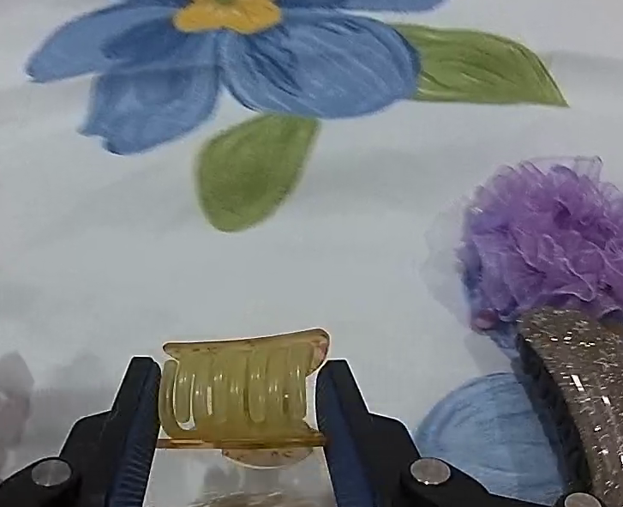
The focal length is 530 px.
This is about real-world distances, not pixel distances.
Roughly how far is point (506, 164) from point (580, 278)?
0.08m

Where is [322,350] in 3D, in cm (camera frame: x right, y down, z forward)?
(0.3, 2.1, 11.3)

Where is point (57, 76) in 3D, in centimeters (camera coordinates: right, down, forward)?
(-16.3, -11.6, 30.1)

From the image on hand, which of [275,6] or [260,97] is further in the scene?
[275,6]

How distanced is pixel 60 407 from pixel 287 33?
9.08 inches

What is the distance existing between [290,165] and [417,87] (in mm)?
80

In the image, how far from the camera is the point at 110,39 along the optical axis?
1.017 ft

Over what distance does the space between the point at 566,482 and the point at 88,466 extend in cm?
14.0

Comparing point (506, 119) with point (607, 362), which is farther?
point (506, 119)

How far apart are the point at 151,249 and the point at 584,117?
0.21 metres

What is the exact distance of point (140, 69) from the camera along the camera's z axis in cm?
28.9

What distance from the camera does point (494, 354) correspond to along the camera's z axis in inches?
6.89

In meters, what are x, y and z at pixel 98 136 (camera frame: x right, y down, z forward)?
(-0.114, -0.063, 0.262)

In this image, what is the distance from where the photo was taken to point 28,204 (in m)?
0.24

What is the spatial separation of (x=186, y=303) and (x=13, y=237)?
0.363ft

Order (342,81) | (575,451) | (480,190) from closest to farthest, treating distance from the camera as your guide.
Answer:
(575,451) < (480,190) < (342,81)

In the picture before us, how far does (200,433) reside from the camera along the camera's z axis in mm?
111

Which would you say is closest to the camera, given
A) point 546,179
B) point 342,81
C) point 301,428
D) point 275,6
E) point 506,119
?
point 301,428

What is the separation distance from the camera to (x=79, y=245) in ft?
0.74

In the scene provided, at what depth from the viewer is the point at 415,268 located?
0.20 metres

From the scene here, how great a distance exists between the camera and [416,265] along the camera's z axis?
199mm

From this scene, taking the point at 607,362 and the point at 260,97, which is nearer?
the point at 607,362

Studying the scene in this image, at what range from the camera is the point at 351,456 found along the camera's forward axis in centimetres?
9.1
